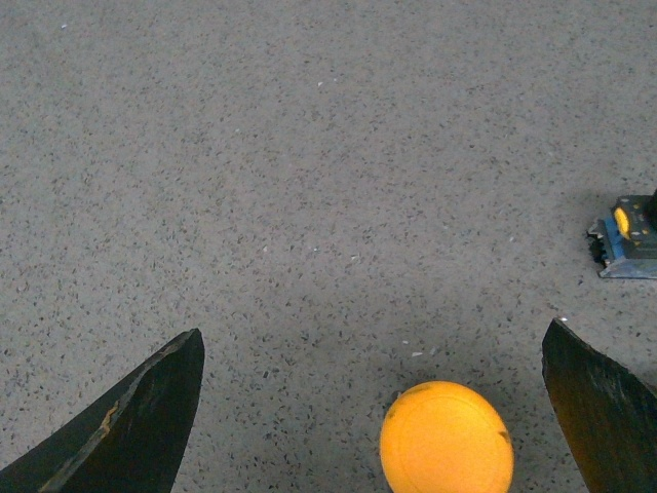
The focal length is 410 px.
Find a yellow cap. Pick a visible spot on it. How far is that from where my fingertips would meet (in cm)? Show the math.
Where the fingertips would meet: at (369, 327), depth ≈ 10.2 cm
Yellow cap: at (447, 439), depth ≈ 11.6 cm
Ahead = object depth − fingertip depth = 11.6 − 10.2 = 1.4 cm
Right of the fingertips ≈ 2.4 cm
Down from the fingertips ≈ 3.5 cm
Straight-line distance = √(ahead² + right² + down²) = √(1.4² + 2.4² + 3.5²) = 4.5 cm
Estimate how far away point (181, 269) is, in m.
0.230
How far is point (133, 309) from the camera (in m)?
0.220
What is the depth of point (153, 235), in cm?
24.2
